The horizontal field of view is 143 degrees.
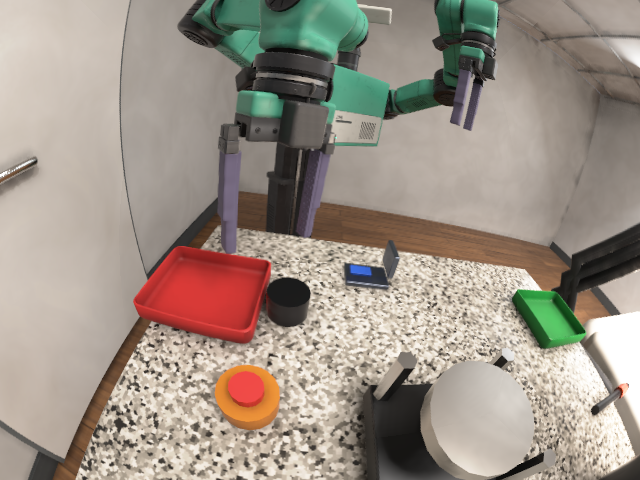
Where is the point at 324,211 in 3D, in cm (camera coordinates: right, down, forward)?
(4.9, -31.0, 277.1)

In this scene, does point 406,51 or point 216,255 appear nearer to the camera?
point 216,255

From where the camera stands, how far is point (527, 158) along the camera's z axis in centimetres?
250.6

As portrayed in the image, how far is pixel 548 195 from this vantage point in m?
2.728

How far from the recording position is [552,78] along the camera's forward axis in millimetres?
1872

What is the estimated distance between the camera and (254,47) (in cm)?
36.7

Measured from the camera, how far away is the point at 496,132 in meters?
2.401

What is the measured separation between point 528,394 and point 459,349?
11.7 centimetres

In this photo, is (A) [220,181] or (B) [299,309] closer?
(A) [220,181]

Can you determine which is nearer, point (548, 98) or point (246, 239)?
point (246, 239)

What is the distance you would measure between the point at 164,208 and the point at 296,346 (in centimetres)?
159.9

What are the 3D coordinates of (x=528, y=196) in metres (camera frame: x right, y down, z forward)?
(2.991, -0.624, 2.775)

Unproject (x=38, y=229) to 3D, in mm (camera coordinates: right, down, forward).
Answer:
(-929, -35, 470)

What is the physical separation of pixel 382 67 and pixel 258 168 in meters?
1.777

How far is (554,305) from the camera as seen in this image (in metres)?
0.342

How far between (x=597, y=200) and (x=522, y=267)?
6.305ft

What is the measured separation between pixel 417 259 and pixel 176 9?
1.757m

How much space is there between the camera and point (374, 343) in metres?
0.260

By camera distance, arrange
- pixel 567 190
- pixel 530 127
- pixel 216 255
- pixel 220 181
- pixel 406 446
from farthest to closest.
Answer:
pixel 567 190 → pixel 530 127 → pixel 216 255 → pixel 220 181 → pixel 406 446

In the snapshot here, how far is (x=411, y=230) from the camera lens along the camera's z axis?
2.703 metres

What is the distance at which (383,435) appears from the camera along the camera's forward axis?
0.150 m

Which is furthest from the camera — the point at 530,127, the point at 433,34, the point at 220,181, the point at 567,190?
the point at 567,190

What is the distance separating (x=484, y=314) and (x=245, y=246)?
0.381m
